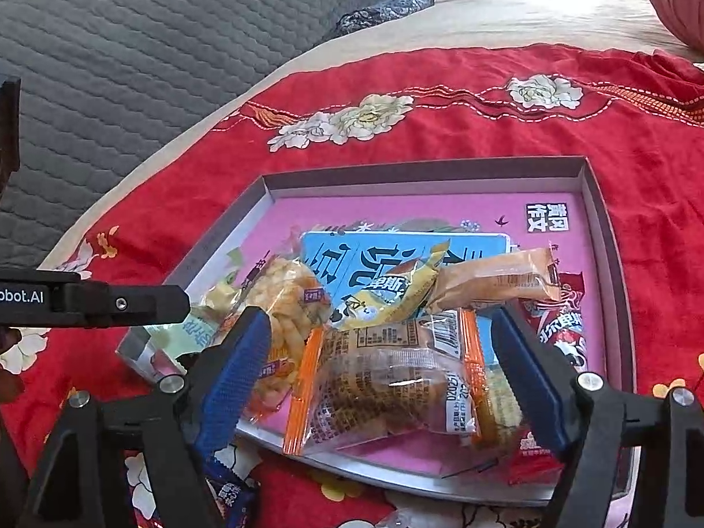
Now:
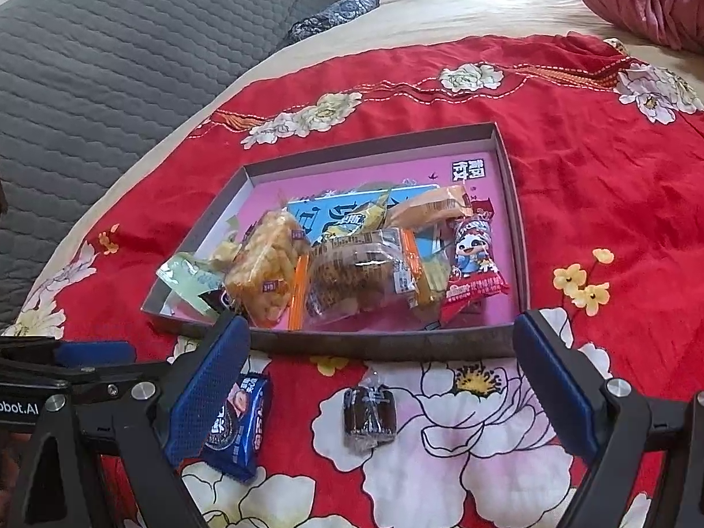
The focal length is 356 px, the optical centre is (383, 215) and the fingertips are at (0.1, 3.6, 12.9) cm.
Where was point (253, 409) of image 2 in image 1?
[232, 523]
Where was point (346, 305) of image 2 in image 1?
[369, 428]
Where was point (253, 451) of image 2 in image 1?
out of view
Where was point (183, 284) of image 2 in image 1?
[165, 332]
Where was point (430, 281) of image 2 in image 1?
[496, 408]
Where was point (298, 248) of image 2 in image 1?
[313, 314]
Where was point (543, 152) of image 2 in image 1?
[639, 203]
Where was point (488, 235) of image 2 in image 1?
[582, 340]
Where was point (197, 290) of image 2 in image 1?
[179, 346]
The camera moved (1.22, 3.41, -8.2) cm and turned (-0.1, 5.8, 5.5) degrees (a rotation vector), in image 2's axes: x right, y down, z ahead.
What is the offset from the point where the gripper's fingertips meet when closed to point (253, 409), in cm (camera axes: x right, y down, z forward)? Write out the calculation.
Match in image 1: (232, 523)
Lens distortion: too large to triangulate
Estimated depth ~ 18.0 cm
Right of the camera ~ -7.8 cm
Down from the camera ~ 11.6 cm
From the fingertips = (right, down, depth) - fingertips = (-7.8, 11.6, 18.0) - (0.1, 3.6, 12.9) = (-7.9, 8.0, 5.1) cm
Is that point where the fingertips would close? no
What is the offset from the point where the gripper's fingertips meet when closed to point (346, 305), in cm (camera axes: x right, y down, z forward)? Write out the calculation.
Match in image 1: (369, 428)
Lens distortion: too large to triangulate
Estimated depth ~ 20.9 cm
Right of the camera = (x - centre x) * depth / focal length = (346 - 383) * 20.9 / 356 = -2.2 cm
Down from the camera = (y - centre y) * depth / focal length = (305 - 215) * 20.9 / 356 = 5.3 cm
From the fingertips = (right, down, depth) - fingertips = (-2.2, 5.3, 20.9) - (0.1, 3.6, 12.9) = (-2.3, 1.7, 8.0) cm
Is that point where the fingertips would close? no
